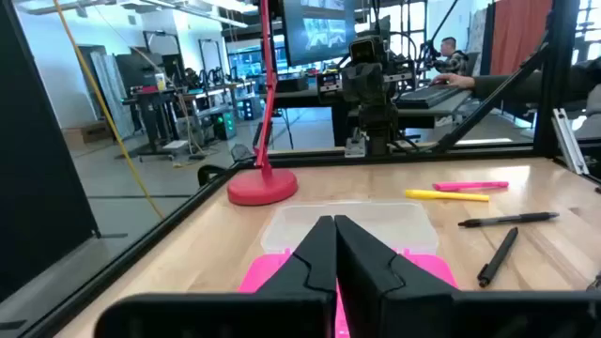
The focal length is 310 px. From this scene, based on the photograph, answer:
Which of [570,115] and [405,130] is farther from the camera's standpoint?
[405,130]

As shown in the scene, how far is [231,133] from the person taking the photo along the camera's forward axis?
5.248 m

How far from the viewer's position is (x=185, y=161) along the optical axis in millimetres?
4482

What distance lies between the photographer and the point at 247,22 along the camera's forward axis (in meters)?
5.323

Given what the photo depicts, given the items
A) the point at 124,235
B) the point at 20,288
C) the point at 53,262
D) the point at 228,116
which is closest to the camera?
the point at 20,288

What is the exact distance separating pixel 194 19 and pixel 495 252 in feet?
19.891

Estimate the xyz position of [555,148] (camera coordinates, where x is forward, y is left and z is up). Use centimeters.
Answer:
(66.3, -55.7, 5.2)

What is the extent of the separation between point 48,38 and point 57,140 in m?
3.471

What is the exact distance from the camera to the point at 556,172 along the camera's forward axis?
59.6 centimetres

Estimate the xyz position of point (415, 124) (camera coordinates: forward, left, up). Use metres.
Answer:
(1.092, -0.405, 0.172)

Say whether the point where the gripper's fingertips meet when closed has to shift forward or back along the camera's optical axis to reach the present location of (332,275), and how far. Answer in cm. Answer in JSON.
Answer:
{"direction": "back", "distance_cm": 4.5}

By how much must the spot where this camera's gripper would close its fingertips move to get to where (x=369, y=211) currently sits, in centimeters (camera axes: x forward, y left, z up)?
(39.9, -10.1, -4.7)

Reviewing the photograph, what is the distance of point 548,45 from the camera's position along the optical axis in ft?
2.036

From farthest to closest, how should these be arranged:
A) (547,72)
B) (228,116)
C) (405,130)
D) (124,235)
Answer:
(228,116) → (124,235) → (405,130) → (547,72)

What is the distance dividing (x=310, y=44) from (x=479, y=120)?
2.787 feet

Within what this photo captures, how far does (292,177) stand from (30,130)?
8.024ft

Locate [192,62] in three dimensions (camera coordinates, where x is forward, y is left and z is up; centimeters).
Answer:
(531.2, 194.8, 192.9)

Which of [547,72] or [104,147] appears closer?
[547,72]

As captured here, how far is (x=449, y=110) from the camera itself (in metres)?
1.034

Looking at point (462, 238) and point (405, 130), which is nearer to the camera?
point (462, 238)

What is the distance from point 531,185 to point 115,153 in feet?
19.644

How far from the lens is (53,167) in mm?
2308

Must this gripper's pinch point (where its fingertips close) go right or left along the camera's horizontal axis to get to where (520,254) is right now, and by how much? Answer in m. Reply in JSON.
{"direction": "right", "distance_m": 0.260}

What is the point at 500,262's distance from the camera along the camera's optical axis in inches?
14.08

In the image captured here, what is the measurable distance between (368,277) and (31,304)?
2595mm

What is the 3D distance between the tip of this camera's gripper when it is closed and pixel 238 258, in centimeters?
35.5

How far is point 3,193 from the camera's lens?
1938 mm
